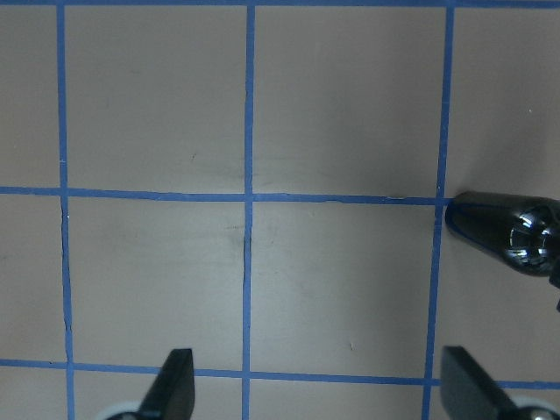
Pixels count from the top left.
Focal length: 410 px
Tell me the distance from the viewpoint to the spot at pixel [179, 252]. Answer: About 53.4 centimeters
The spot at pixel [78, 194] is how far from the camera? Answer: About 53.3 centimeters
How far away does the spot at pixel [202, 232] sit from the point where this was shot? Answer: About 53.0 centimeters
